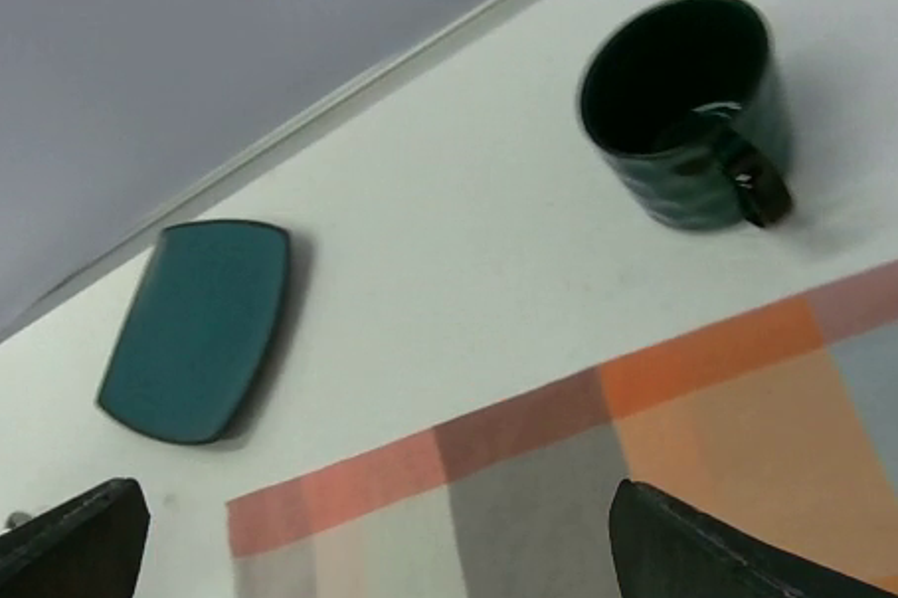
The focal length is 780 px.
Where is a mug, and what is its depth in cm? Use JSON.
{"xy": [679, 101], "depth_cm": 41.9}
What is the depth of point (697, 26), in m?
0.38
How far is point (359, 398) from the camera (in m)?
0.52
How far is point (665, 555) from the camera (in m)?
0.12
